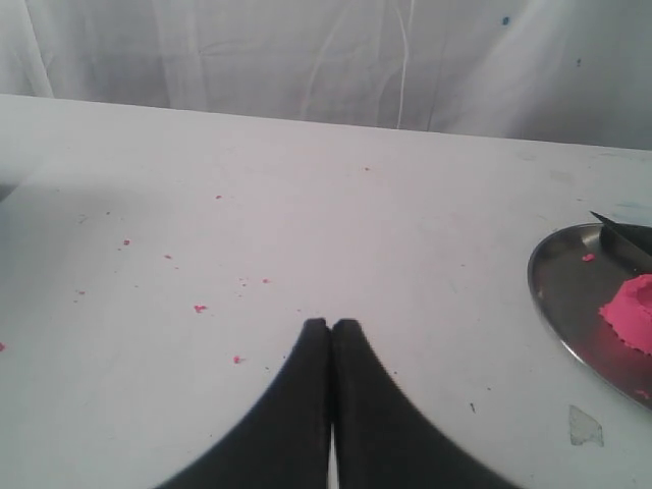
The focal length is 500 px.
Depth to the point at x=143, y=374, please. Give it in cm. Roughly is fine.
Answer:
34 cm
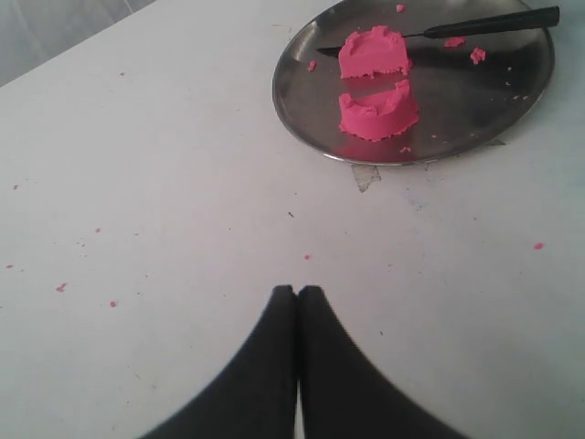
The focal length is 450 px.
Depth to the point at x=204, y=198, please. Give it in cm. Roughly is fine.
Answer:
42 cm
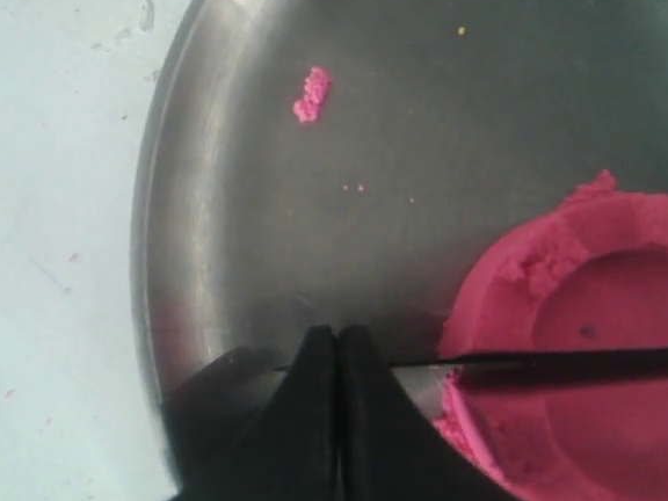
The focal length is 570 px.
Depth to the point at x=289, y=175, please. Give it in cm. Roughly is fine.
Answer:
15 cm
